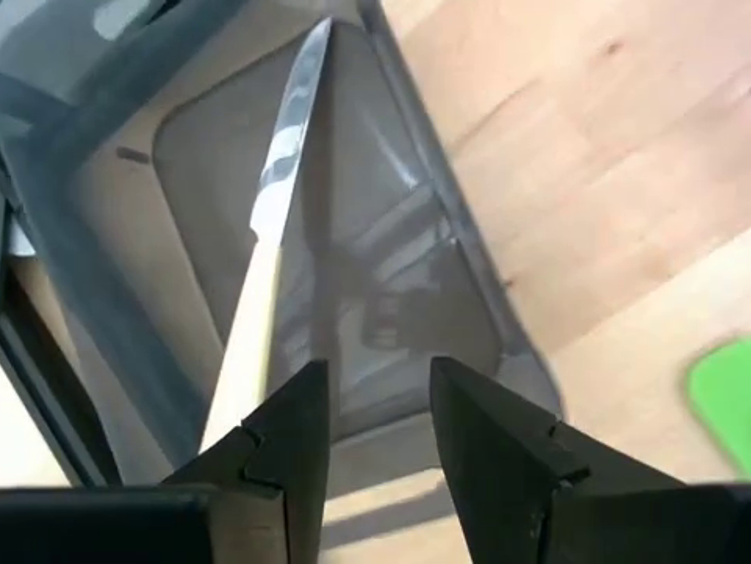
Prompt: left/right + up/down from the gripper axis to the green spatula seen at (747, 411)
A rough figure will do.
Response: Right by 14 centimeters; down by 5 centimeters.

Prompt: left/right + up/down from the gripper axis to the cream-handled knife seen at (269, 235)
A rough figure will do.
Response: Left by 3 centimeters; up by 1 centimeter.

Prompt: Estimate how far from the lens the green spatula seen at (747, 411) is. A rough figure will do.
Response: Roughly 18 centimeters.

Prompt: What's the along-axis gap between the gripper tips and the cream-handled knife seen at (269, 235)? A rough figure will do.
Response: Roughly 9 centimeters.

